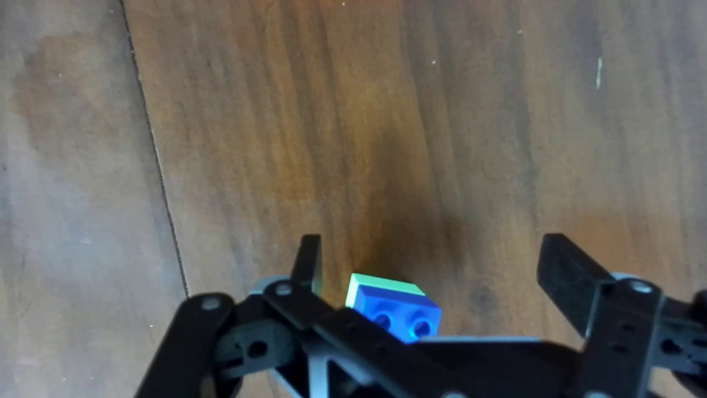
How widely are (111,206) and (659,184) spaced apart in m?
0.268

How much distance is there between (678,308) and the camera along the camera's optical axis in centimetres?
11.4

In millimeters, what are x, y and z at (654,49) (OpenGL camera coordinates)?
(152, 77, -207)

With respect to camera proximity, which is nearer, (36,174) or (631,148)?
(36,174)

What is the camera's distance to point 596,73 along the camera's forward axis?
203mm

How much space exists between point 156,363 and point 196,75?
13.4 cm

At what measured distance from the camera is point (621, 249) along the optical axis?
0.209 metres

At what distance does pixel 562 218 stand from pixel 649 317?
0.117 m

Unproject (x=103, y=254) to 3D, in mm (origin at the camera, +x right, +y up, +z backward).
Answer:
(-113, -24, -181)

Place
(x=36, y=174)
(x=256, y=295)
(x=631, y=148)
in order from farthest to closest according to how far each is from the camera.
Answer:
(x=631, y=148) > (x=36, y=174) > (x=256, y=295)

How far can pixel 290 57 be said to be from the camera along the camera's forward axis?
7.30 inches

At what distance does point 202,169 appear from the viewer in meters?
0.183

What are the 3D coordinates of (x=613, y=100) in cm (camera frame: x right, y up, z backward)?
(13.0, 5.1, -20.5)

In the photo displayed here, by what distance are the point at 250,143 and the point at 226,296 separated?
92mm

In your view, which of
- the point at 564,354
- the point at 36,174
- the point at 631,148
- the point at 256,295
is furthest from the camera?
the point at 631,148

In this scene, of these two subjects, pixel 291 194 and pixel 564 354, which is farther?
pixel 291 194

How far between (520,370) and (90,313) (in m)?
0.181

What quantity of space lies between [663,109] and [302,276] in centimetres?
20.5

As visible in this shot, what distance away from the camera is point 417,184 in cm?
19.5

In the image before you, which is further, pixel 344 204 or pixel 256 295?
pixel 344 204

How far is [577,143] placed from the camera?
0.203 meters

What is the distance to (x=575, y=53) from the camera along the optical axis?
20.1 centimetres

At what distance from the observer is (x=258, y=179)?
0.186 meters
